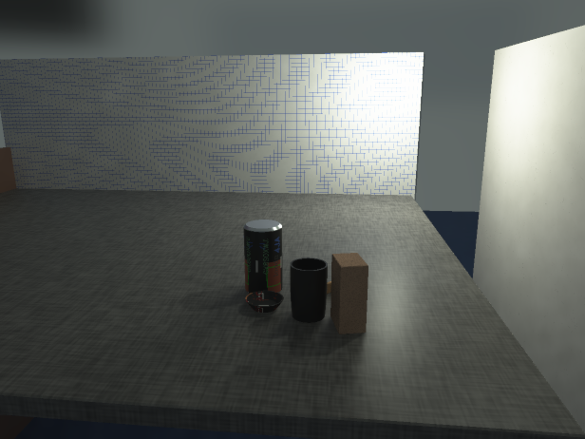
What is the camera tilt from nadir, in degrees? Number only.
75
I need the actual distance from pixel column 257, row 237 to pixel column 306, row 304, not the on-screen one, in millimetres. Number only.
143
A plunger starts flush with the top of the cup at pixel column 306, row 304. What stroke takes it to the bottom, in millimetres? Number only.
79
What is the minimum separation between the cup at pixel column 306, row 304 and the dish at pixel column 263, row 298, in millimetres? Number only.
17
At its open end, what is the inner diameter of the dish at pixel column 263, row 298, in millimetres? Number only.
58
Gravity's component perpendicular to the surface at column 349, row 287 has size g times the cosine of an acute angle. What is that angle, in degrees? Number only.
90
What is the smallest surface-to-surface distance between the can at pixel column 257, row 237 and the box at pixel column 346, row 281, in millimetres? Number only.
117
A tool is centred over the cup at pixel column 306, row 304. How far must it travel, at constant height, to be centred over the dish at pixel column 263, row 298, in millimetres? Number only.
76
